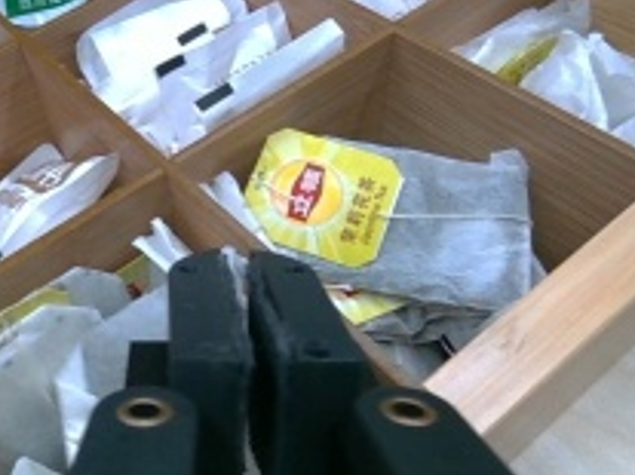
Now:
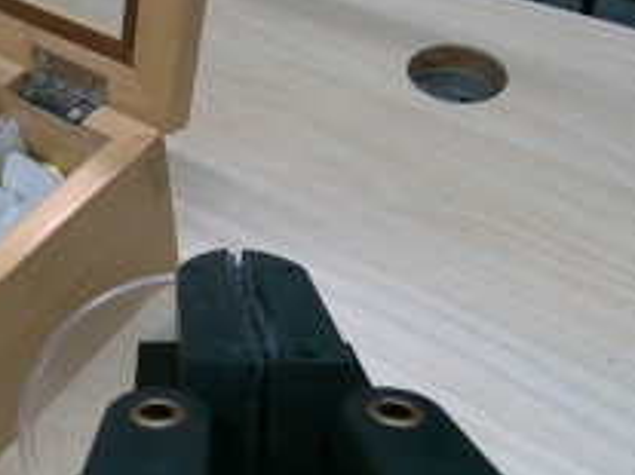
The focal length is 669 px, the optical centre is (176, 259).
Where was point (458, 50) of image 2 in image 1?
out of view
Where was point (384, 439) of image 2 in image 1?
on the gripper
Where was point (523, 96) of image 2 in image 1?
out of view
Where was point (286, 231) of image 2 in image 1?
out of view
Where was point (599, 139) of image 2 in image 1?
out of view
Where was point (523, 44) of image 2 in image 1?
out of view
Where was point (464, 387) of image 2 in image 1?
out of view
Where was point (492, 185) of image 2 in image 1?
out of view
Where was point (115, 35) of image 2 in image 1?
out of view
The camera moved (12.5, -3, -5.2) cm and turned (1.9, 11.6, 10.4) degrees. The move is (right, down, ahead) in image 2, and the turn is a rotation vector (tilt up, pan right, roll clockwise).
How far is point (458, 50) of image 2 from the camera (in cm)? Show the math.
In image 1: out of view, so can't triangulate
Depth by eye ≈ 36.3 cm
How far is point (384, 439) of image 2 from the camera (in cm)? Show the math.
In image 1: it moves with the camera, so can't triangulate
Depth by eye ≈ 6.7 cm
